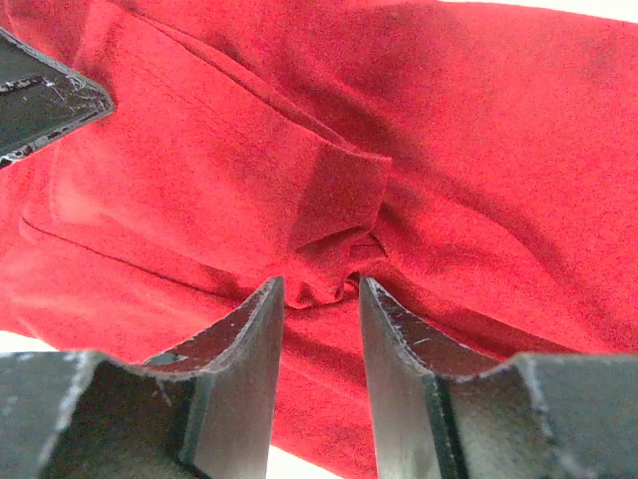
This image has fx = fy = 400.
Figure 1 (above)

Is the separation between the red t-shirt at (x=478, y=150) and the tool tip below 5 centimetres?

No

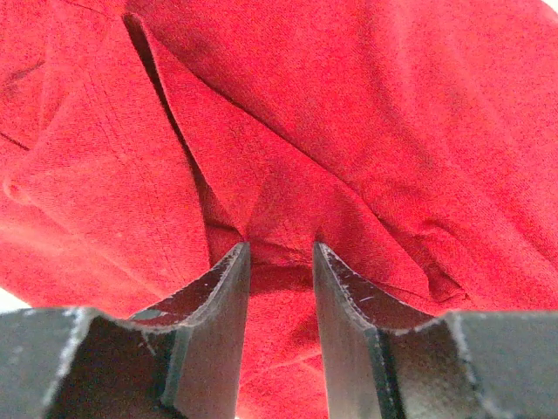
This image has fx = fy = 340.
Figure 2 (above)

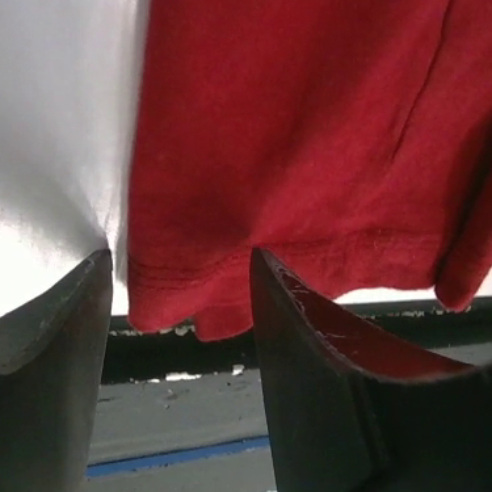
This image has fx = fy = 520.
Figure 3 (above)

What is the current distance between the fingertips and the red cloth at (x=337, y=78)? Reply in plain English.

Close to 6.4 centimetres.

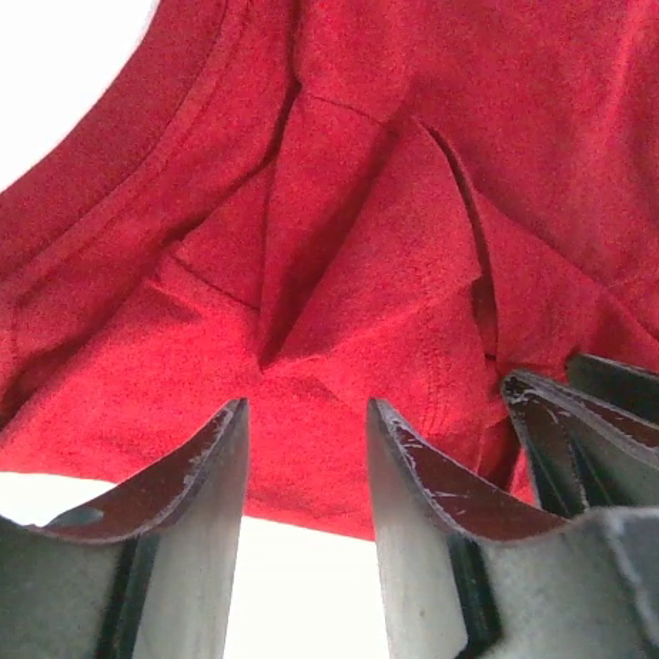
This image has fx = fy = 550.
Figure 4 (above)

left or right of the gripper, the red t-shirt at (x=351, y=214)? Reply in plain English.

That's right.

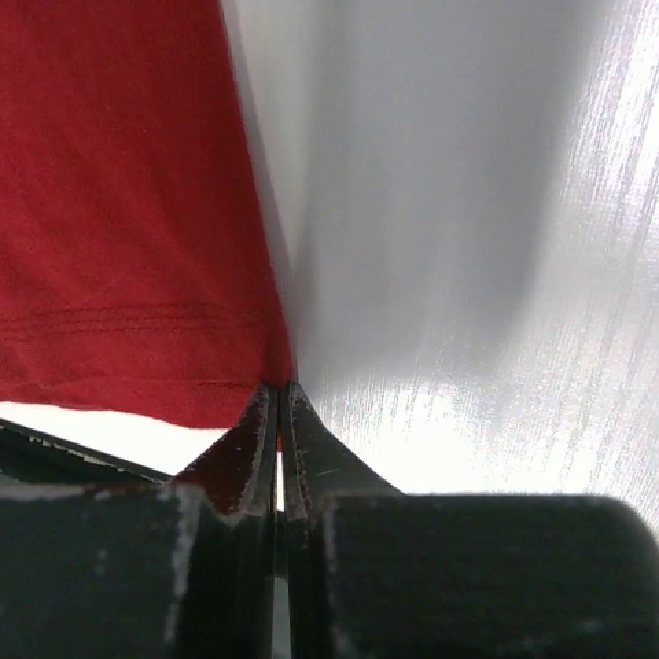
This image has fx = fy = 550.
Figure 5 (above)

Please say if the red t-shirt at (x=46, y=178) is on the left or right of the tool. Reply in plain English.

Should be left.

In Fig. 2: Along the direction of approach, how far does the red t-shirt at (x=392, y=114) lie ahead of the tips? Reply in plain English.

The red t-shirt at (x=392, y=114): 3.3 centimetres.

